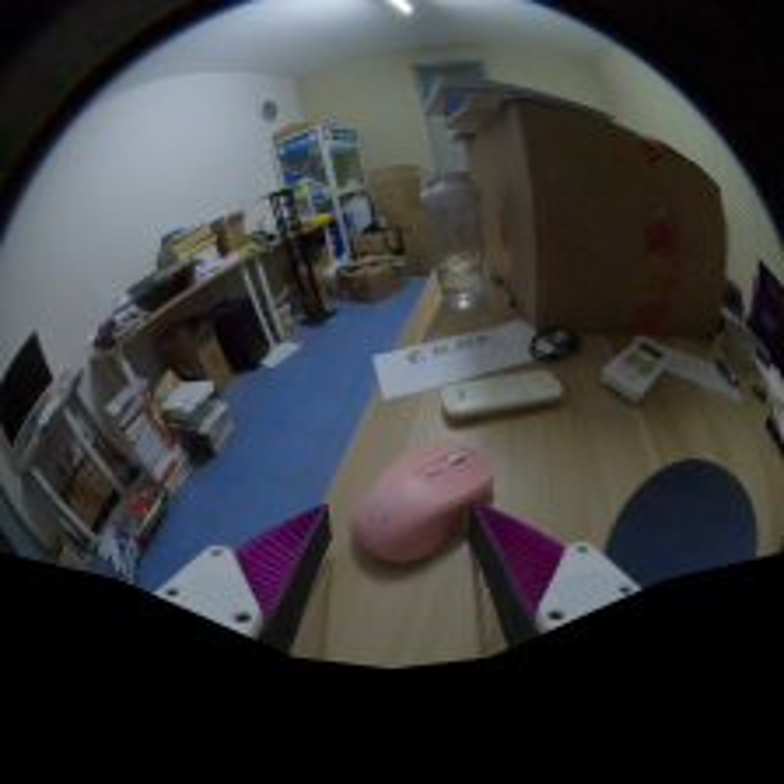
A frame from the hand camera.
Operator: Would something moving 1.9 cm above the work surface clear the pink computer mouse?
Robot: No
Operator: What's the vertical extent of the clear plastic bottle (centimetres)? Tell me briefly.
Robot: It stands 20.2 cm high.
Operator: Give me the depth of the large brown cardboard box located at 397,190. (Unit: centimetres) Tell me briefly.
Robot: Depth: 263.5 cm.
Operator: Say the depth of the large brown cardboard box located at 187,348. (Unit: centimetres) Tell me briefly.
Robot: It's 161.3 cm away.
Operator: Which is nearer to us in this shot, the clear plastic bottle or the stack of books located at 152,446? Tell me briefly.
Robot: The clear plastic bottle is in front.
